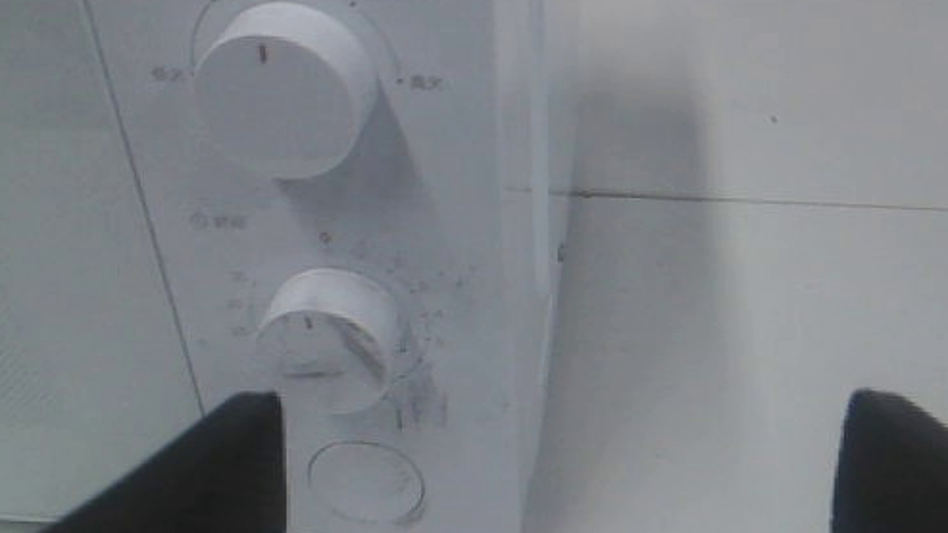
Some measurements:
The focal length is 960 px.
Getting the TCP in line with the small round button at (364, 480) takes 5.8 cm to the left and 11.0 cm down.
Relative to the gripper, the microwave at (262, 22) is on the left.
Lining my fingers up with the knob at (287, 83) takes a sideways move of 5.7 cm to the left.
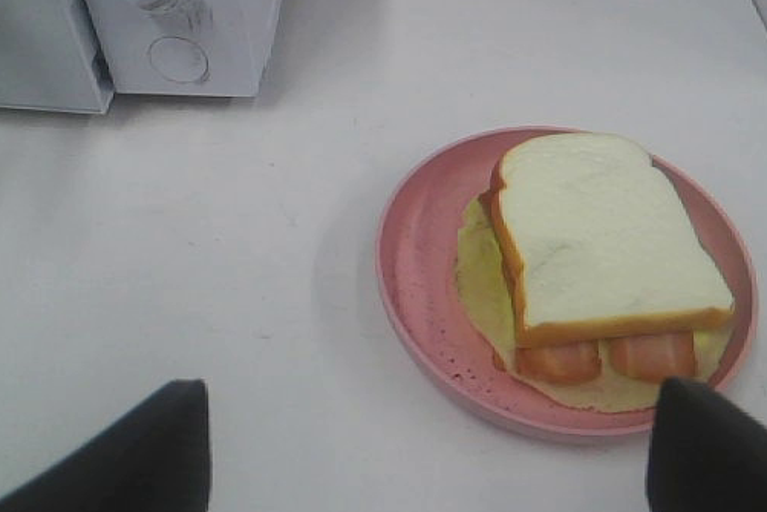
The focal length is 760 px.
Getting the TCP in line with the small round button at (176, 59) takes 15.5 cm to the left and 0.4 cm up.
Relative to the gripper, the microwave at (81, 0) is on the left.
Lining my fingers up with the sandwich at (594, 295) takes a sideways move of 8.4 cm to the right.
